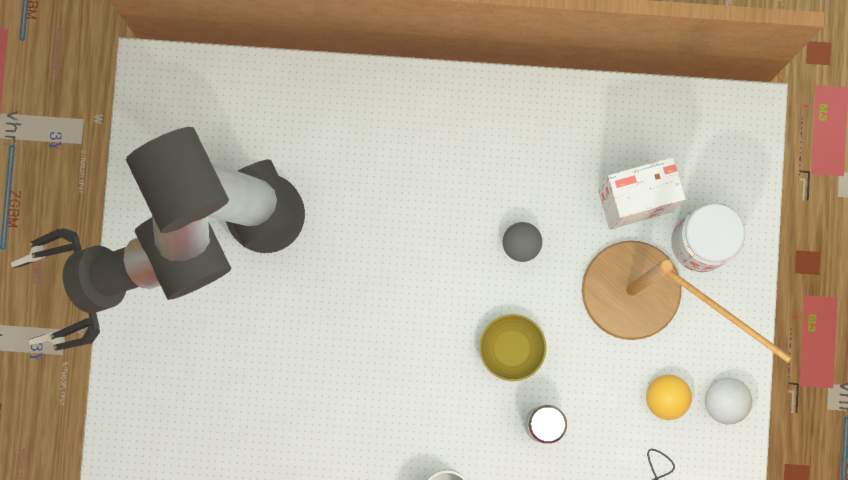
Question: Quick one: depth of the surface at (258, 202)? Give it in feet. Return JSON.
Answer: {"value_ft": 8.4}

Question: please estimate depth for the surface at (613, 209)
Give it in feet. Return JSON.
Answer: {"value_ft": 8.9}

Question: Estimate how far from the lens the can near (545, 424) is. Give it in feet. Return JSON.
Answer: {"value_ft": 8.8}

Question: Depth reading at the ball near (522, 242)? Give it in feet. Return JSON.
Answer: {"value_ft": 9.1}

Question: Would you say the surface at (53, 309) is behind the surface at (642, 307), depth-wise, from the camera's view? Return JSON.
Answer: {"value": true}

Question: I need to know: is the surface at (117, 277) over 5 feet from the camera? Return JSON.
Answer: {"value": true}

Question: depth from camera for the surface at (623, 131)
Give it in feet. Return JSON.
Answer: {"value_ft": 9.4}

